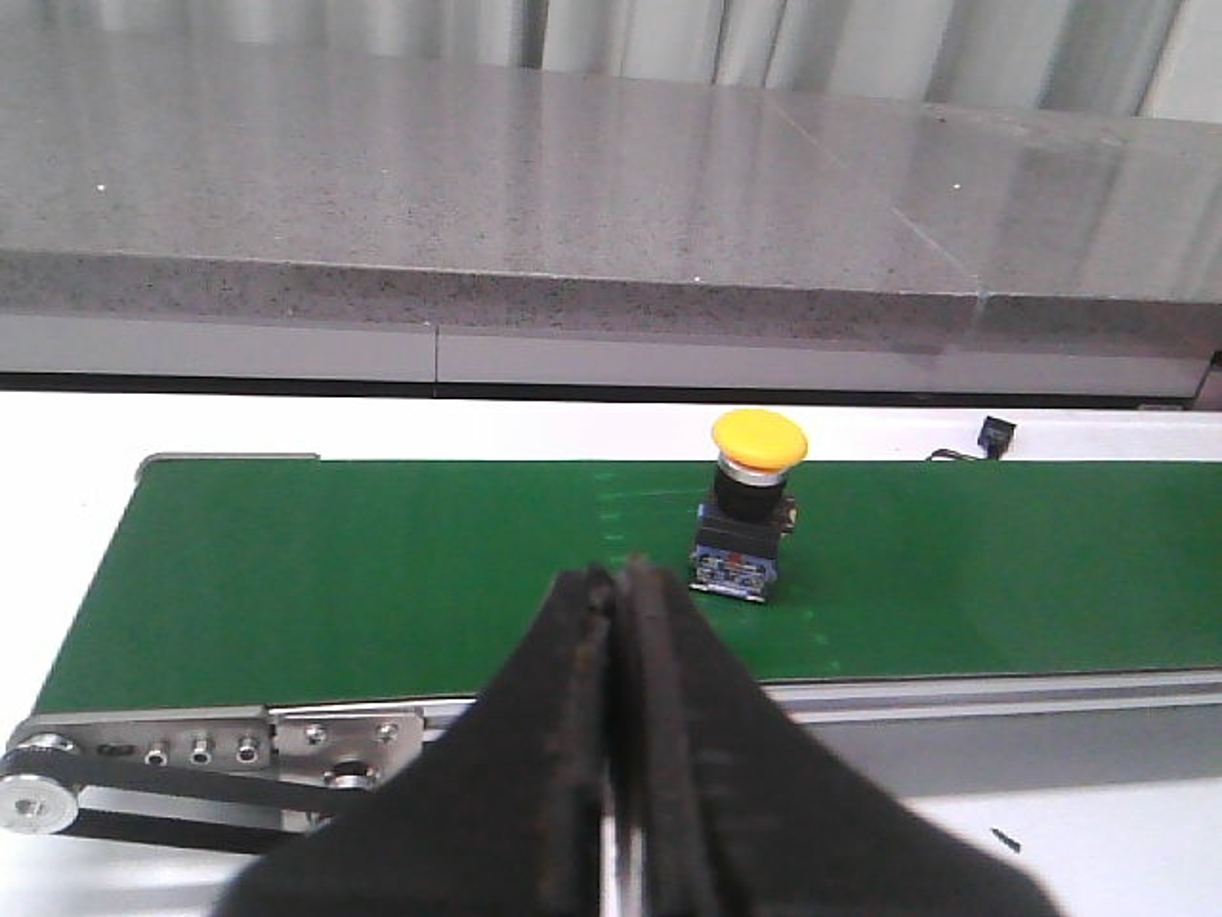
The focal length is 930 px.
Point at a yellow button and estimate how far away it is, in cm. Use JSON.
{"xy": [757, 438], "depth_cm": 37.2}
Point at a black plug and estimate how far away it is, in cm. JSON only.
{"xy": [995, 438], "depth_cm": 65.6}
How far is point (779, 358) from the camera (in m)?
0.670
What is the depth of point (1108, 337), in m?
0.689
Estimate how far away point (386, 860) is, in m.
0.058
